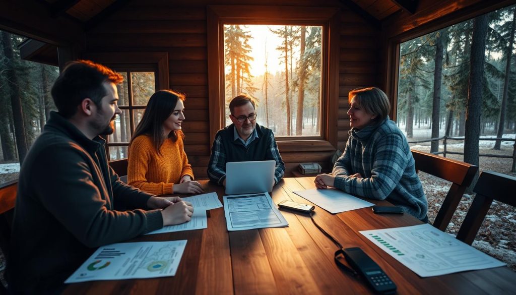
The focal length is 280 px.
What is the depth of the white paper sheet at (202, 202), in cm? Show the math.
Edges: (182, 199), (216, 193)
True size across the view ~ 18.6 cm
Size in pixels = sqrt((216 - 182)**2 + (199 - 193)**2) = 35 px
Distance from the camera = focal length * true size / size in pixels = 280 * 18.6 / 35 = 148.8 cm
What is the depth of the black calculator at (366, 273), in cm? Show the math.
Edges: (347, 247), (392, 294)
True size across the view ~ 18.4 cm
Size in pixels = sqrt((392 - 347)**2 + (294 - 247)**2) = 65 px
Distance from the camera = focal length * true size / size in pixels = 280 * 18.4 / 65 = 79.3 cm
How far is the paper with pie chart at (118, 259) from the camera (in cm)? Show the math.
Edges: (65, 283), (186, 240)
True size across the view ~ 39.9 cm
Size in pixels = sqrt((186 - 65)**2 + (283 - 240)**2) = 128 px
Distance from the camera = focal length * true size / size in pixels = 280 * 39.9 / 128 = 87.3 cm
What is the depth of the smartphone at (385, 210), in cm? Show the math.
Edges: (372, 210), (403, 210)
True size across the view ~ 14.3 cm
Size in pixels = 403 - 372 = 31 px
Distance from the camera = focal length * true size / size in pixels = 280 * 14.3 / 31 = 129.2 cm
